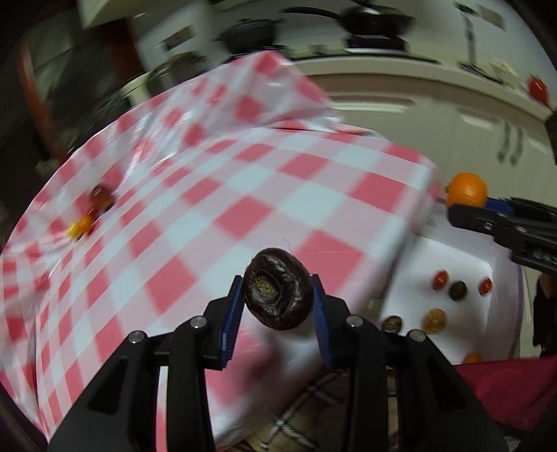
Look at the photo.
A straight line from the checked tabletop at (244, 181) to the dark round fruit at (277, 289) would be 22 cm long.
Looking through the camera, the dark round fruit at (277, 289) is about 10 cm away.
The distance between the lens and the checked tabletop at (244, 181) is 30 cm.
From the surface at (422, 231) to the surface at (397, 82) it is 37 cm.
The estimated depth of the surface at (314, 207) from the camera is 23 cm.
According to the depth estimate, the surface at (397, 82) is 37 cm from the camera.
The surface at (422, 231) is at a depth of 41 cm.
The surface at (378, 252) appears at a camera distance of 18 cm.
